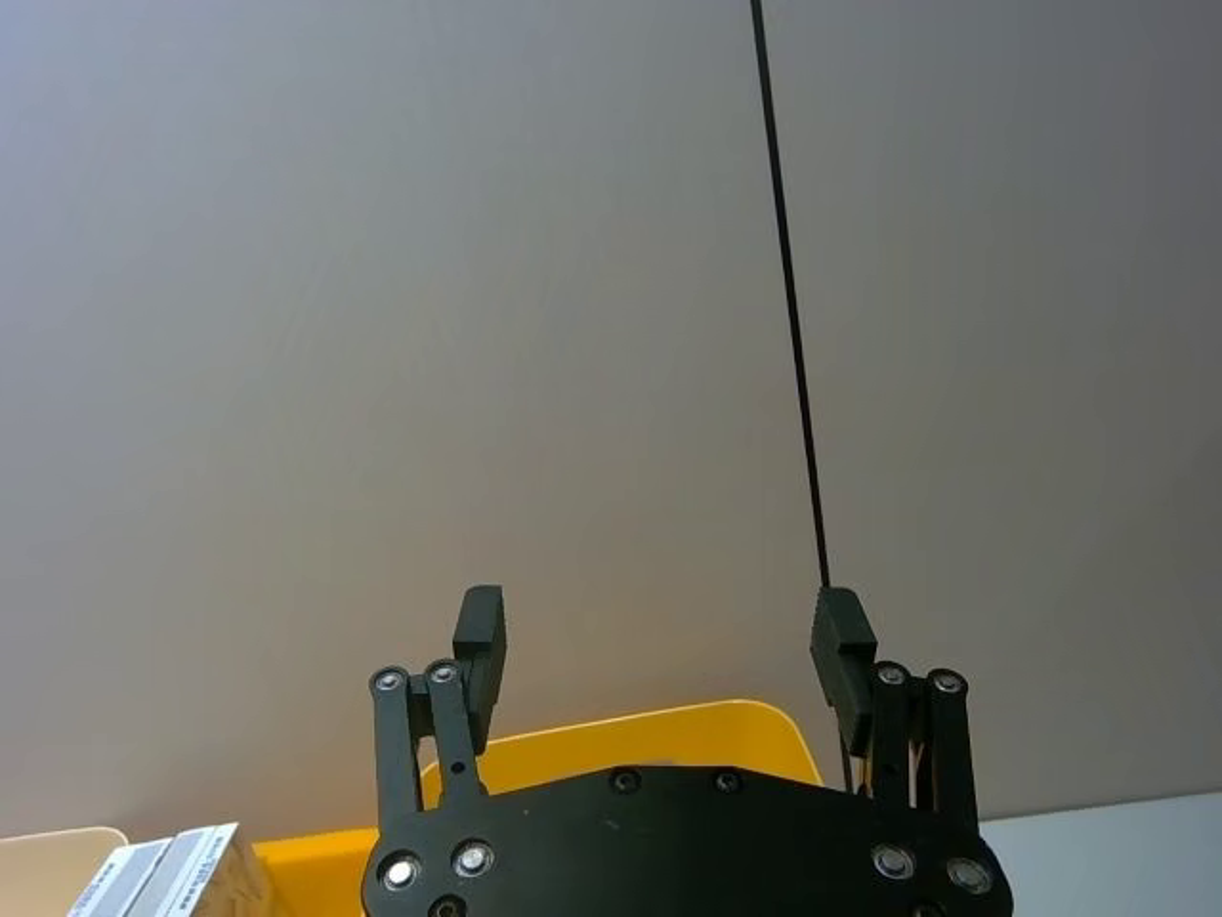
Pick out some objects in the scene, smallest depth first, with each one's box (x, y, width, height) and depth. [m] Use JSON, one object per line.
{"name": "cardboard box", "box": [128, 823, 155, 94], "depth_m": 0.369}
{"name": "yellow plastic bin", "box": [256, 701, 565, 216], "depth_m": 0.417}

